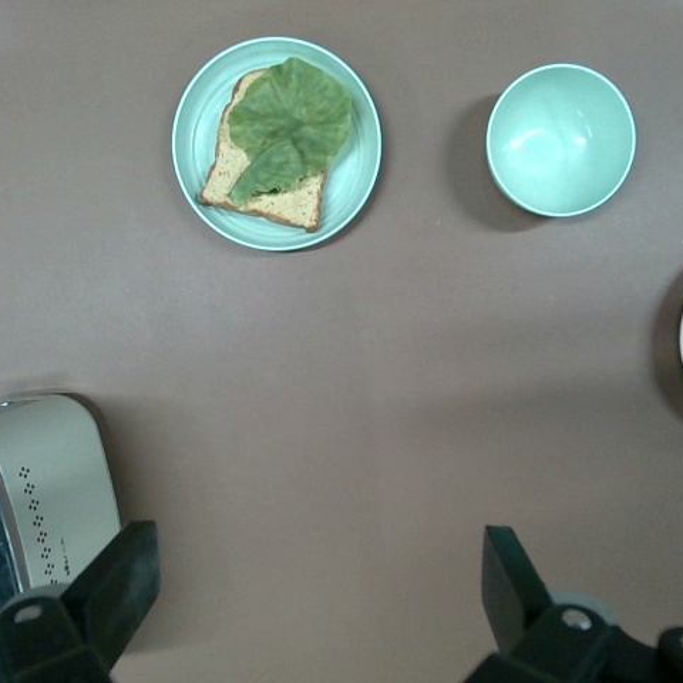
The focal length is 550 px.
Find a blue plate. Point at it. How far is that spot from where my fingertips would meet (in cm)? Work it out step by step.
Where the fingertips would meet: pixel (321, 556), depth ≈ 16.4 cm
Blue plate: pixel (356, 167), depth ≈ 53.6 cm
Forward = object depth - fingertip depth = 53.6 - 16.4 = 37.2 cm
Right of the fingertips ≈ 1.1 cm
Down from the fingertips ≈ -23.8 cm
Total distance = √(forward² + right² + down²) = √(37.2² + 1.1² + (-23.8)²) = 44.2 cm
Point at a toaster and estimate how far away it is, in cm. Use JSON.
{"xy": [7, 508], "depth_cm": 39.7}
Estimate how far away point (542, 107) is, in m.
0.518
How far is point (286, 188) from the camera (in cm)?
52.1
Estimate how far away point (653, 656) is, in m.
0.100
